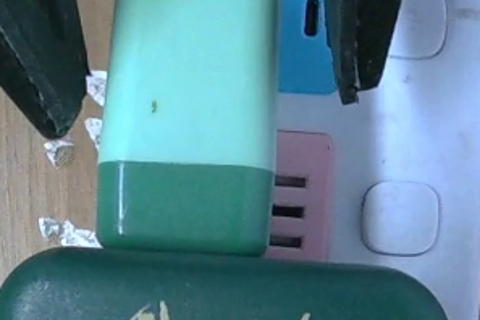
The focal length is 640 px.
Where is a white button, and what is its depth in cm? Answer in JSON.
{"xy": [400, 210], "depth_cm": 13.1}
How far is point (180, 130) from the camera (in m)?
0.09
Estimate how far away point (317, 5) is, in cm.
13.4
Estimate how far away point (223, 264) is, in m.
0.08
